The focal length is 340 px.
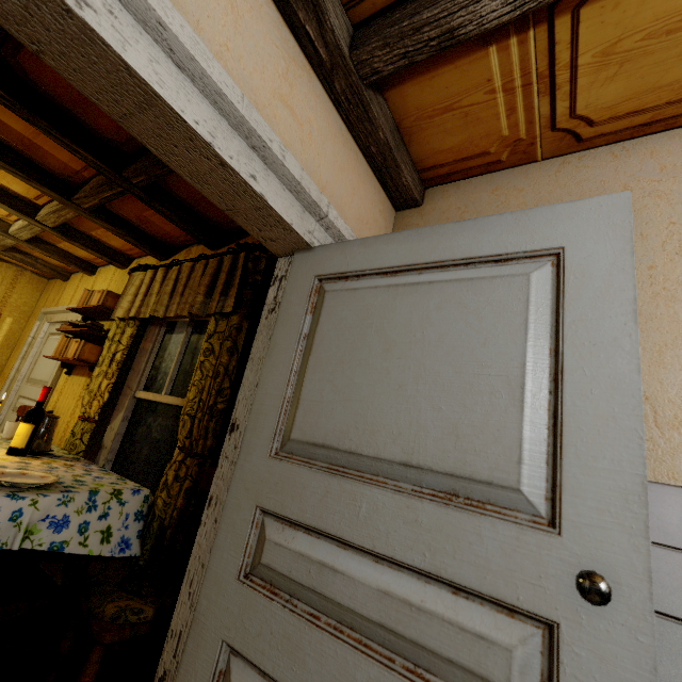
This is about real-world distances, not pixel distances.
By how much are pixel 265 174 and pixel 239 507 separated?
1.14 m

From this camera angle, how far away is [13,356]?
16.2 ft

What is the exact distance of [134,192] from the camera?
2488mm

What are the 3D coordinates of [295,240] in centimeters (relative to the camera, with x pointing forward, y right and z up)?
(140, -19, 41)

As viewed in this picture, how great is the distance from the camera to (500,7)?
43.8 inches

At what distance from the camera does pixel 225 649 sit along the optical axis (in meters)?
1.00

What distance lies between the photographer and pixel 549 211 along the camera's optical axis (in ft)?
3.13

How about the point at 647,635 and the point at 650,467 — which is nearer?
the point at 647,635

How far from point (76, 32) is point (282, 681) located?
1.63 meters

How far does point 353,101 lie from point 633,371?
1478 mm

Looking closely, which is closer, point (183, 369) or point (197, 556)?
point (197, 556)

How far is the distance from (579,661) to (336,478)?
612mm

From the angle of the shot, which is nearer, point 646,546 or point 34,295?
point 646,546

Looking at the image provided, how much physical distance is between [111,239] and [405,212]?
10.5 feet

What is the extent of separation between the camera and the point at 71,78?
34.8 inches

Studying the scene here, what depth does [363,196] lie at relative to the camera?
1.78 m

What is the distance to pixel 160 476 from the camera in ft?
8.04

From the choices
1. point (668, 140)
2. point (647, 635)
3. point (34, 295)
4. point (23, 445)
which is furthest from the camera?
point (34, 295)

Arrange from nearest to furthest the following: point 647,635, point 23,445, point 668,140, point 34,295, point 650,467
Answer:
1. point 647,635
2. point 650,467
3. point 668,140
4. point 23,445
5. point 34,295

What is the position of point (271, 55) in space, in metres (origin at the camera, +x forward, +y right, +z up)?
(1.21, -0.25, 1.01)

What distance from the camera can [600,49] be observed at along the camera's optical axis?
4.11 feet

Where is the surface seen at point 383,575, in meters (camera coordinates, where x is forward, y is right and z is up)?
(0.85, 0.11, -0.59)

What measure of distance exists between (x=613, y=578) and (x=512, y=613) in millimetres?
210
